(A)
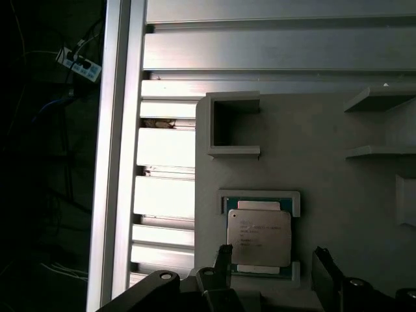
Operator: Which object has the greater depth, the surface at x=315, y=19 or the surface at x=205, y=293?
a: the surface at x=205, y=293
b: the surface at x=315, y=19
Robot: b
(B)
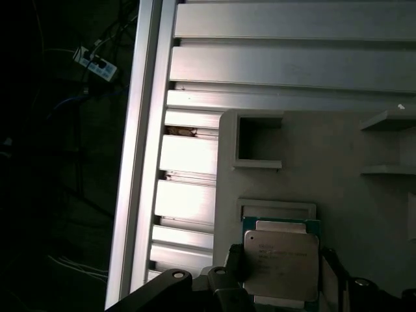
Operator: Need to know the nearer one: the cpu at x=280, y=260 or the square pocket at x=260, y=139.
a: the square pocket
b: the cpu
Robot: b
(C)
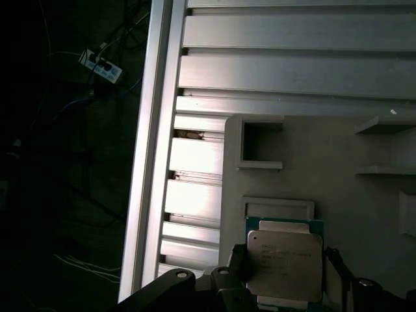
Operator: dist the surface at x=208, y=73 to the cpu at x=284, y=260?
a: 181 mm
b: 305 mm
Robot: a
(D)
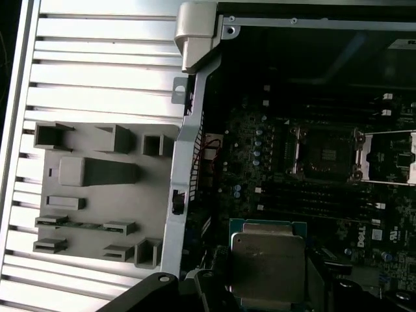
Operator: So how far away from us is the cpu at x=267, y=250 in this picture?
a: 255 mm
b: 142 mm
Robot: b
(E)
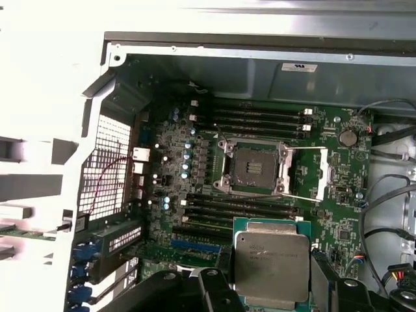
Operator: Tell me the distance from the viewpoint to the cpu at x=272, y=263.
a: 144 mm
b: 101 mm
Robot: a
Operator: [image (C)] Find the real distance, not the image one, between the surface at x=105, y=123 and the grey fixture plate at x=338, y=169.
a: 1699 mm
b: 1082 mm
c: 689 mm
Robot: b
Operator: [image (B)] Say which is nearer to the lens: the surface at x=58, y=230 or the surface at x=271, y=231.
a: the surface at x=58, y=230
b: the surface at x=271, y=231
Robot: b
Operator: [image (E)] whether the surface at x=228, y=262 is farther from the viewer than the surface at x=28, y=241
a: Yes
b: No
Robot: b
